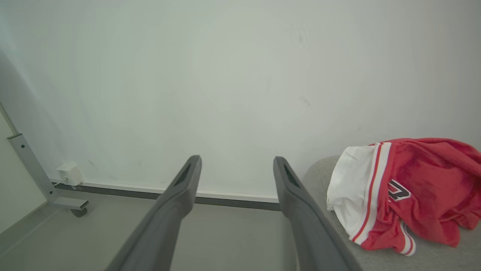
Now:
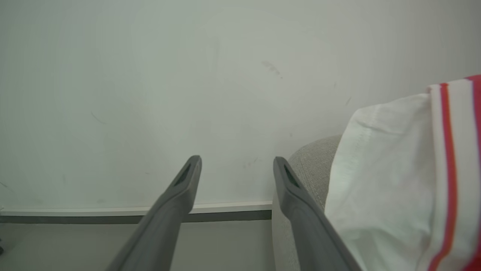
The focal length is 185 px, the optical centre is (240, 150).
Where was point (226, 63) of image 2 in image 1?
[272, 96]
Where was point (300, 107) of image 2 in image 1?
[323, 129]
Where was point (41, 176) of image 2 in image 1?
[125, 162]
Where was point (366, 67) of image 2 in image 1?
[374, 105]
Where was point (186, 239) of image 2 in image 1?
[226, 218]
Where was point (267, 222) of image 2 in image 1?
hidden
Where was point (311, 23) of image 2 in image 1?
[335, 73]
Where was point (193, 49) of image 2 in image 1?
[250, 85]
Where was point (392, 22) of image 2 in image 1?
[395, 75]
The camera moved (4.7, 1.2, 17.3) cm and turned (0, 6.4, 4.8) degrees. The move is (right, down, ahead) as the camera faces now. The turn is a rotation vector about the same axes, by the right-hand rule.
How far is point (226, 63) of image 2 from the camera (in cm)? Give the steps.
Match in image 1: (272, 96)
Lens distortion: small
With the camera's turn undone = (272, 96) rotated by (0, -6.4, -4.8) degrees = (247, 95)
Shift in y = 95 − 63 = 32 px
Pixels from centre = 95 − 150 = -55 px
Depth = (focal length × move down − pixels from centre × move ahead) ÷ shift = (185 × 1.2 − (-55) × 17.3) ÷ 32 = (222 − (-951.5)) ÷ 32 = 1173.5 ÷ 32 = 36.7 cm
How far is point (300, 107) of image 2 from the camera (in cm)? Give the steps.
Match in image 1: (323, 129)
Lens distortion: small
With the camera's turn undone = (323, 129) rotated by (0, -6.4, -4.8) degrees = (297, 124)
Shift in y = 124 − 107 = 17 px
Pixels from centre = 124 − 150 = -26 px
Depth = (focal length × move down − pixels from centre × move ahead) ÷ shift = (185 × 1.2 − (-26) × 17.3) ÷ 17 = (222 − (-449.8)) ÷ 17 = 671.8 ÷ 17 = 39.5 cm
